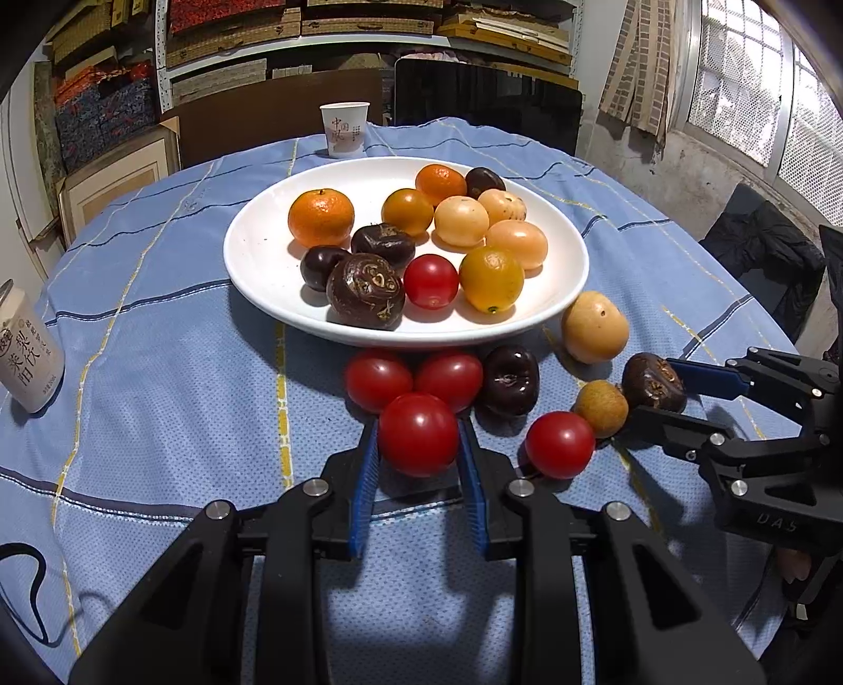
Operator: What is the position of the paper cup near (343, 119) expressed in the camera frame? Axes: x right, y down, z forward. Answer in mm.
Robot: (-102, -318, 364)
